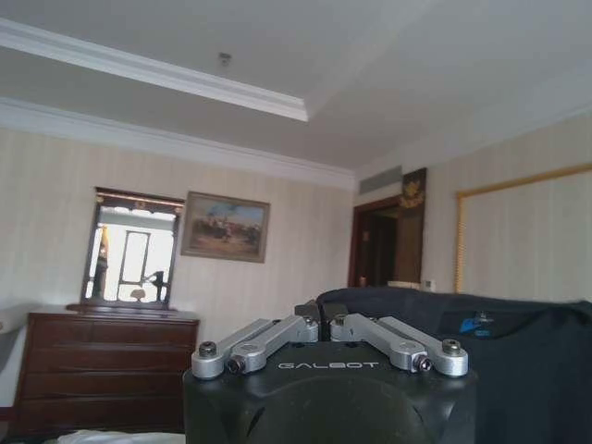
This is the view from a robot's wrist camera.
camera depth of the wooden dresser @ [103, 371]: 2.57 meters
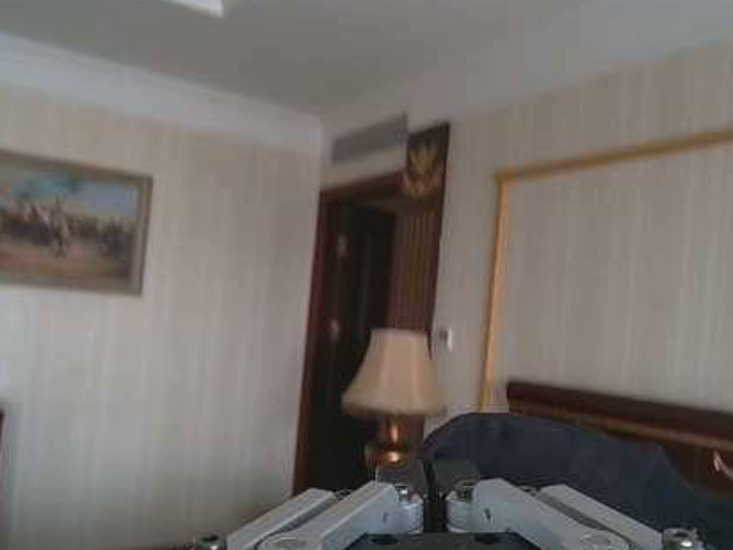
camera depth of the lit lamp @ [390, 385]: 2.66 meters
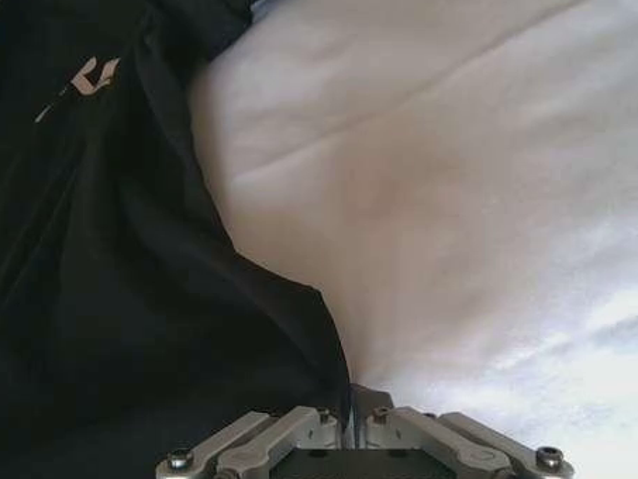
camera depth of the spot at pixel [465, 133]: 0.25 meters
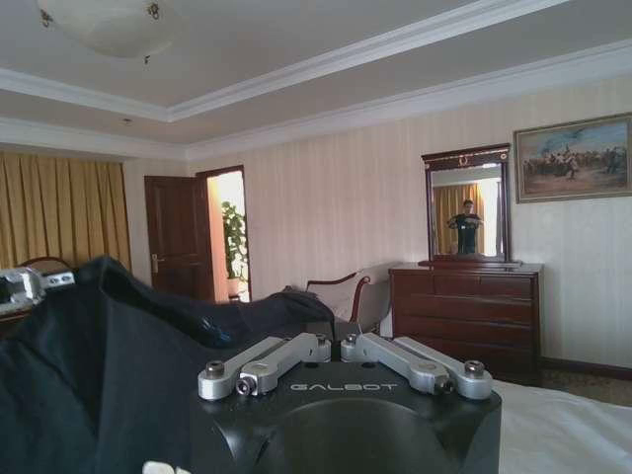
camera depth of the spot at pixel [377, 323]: 3.62 meters
